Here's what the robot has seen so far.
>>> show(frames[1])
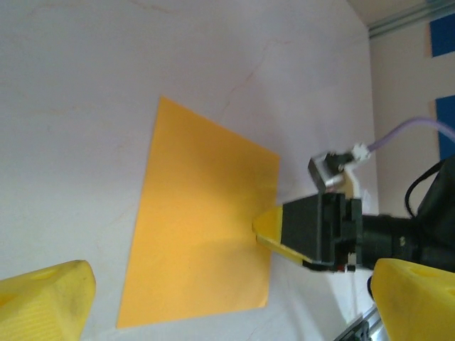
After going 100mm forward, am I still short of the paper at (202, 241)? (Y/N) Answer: Y
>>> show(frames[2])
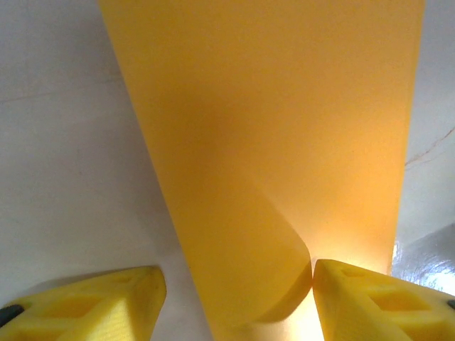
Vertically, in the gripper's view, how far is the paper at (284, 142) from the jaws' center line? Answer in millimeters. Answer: up: 42
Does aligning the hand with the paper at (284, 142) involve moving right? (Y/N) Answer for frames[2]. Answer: Y
